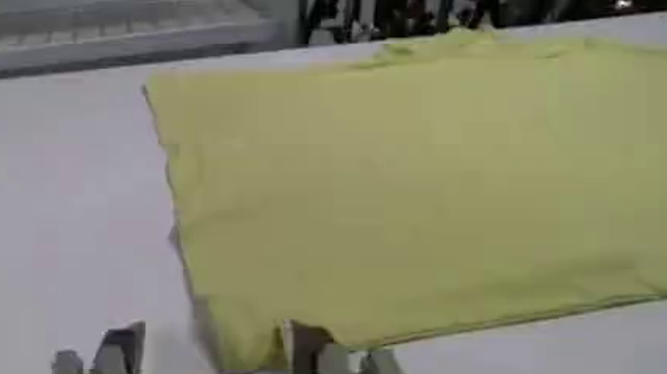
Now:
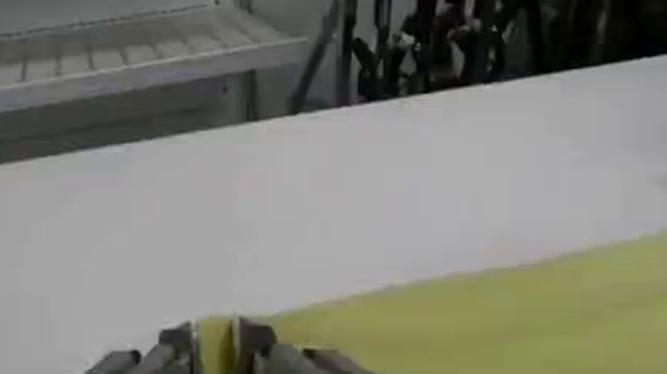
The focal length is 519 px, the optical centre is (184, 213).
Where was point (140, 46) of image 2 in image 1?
[142, 21]
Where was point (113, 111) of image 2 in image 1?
hidden
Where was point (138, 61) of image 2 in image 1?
[139, 32]
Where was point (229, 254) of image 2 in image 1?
[142, 111]
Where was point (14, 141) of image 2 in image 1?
hidden
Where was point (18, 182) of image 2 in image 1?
[30, 84]
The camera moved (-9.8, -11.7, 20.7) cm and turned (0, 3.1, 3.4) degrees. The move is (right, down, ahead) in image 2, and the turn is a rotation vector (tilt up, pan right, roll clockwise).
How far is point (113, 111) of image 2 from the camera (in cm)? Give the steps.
Same point in image 1: hidden, so can't triangulate
Estimated depth ≈ 118.6 cm
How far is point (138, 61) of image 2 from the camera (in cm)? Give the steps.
Same point in image 1: (139, 32)
Lens distortion: small
Corrected for the turn = (139, 32) rotated by (0, -3.1, -3.4) degrees = (100, 35)
Shift in x = 100 - 138 = -38 px
Pixels from centre = 100 - 184 = -84 px
Depth = (focal length * move right - pixels from centre * move ahead) / shift = (519 * (-9.8) - (-84) * 20.7) / (-38) = (-5086.2 - (-1738.8)) / (-38) = -3347.4 / (-38) = 88.1 cm
